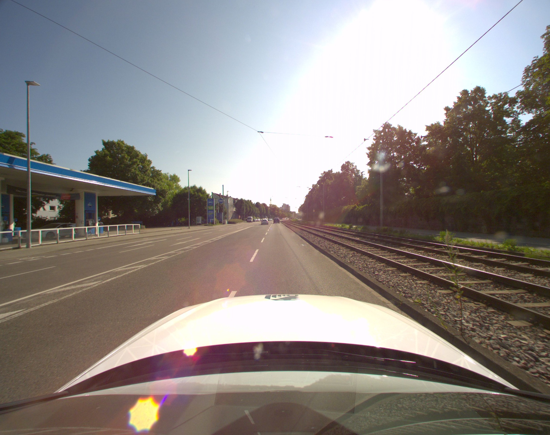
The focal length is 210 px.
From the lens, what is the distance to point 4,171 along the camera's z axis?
1268 cm

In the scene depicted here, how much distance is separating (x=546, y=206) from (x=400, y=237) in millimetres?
6940

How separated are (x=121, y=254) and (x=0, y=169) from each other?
10.5 meters

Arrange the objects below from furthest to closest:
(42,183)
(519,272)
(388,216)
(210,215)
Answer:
(210,215) → (388,216) → (42,183) → (519,272)

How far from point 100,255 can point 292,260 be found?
9.47 m

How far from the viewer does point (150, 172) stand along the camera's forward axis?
40.0 m

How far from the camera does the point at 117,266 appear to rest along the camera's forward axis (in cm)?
693

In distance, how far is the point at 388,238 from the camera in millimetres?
14825

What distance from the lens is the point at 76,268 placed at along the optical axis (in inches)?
272

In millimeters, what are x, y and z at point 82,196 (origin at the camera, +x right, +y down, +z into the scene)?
(-19556, -1963, 20483)

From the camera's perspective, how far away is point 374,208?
29.2 metres

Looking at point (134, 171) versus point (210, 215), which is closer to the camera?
point (134, 171)

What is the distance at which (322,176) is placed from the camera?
6875cm

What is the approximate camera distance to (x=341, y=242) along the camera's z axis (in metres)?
11.8

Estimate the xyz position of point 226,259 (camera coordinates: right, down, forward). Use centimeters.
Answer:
(-196, 160, 778)

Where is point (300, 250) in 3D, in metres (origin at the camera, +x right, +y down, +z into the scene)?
(1.04, 1.59, 9.64)

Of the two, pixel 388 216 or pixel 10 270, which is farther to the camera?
pixel 388 216

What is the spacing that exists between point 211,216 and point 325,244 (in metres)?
46.3

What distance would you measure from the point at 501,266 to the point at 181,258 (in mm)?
10694

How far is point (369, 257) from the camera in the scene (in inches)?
310

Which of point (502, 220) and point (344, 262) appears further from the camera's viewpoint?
point (502, 220)

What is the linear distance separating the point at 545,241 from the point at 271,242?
13.6 metres

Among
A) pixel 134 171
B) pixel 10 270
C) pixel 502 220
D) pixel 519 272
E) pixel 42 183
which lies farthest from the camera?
pixel 134 171
